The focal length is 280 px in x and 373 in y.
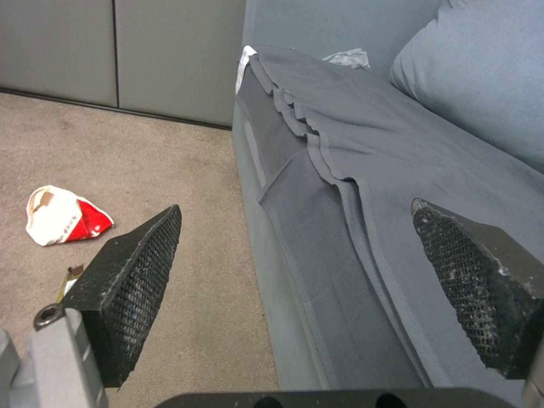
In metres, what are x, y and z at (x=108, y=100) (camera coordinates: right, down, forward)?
(-0.609, -0.289, 1.029)

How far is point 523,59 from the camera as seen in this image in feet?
1.62

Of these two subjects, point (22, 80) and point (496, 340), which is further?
point (22, 80)

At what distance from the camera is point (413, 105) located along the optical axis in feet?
2.08

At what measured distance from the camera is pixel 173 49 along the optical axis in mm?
984

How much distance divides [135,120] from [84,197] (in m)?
0.41

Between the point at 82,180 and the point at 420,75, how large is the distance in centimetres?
88.8

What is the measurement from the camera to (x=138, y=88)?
1030mm

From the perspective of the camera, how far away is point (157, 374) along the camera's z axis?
44.9cm

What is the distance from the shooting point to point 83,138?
872 millimetres

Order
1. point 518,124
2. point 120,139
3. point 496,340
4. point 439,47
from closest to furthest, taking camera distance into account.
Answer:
point 496,340
point 518,124
point 439,47
point 120,139

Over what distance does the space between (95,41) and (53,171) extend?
0.40 m

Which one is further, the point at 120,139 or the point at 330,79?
the point at 120,139

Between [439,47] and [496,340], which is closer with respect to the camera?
[496,340]

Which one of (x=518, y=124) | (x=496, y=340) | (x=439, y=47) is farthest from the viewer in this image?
(x=439, y=47)

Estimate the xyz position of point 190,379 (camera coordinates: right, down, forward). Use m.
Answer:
(-0.135, 0.218, 0.457)

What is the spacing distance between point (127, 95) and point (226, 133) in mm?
377

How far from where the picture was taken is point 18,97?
930mm

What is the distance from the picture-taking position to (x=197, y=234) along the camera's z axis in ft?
2.27

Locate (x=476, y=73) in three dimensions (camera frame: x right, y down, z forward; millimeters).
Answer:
(408, -195, 548)

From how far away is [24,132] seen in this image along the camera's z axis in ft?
2.69

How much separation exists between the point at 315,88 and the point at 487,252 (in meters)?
0.46

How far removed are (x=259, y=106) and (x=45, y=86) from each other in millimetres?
928
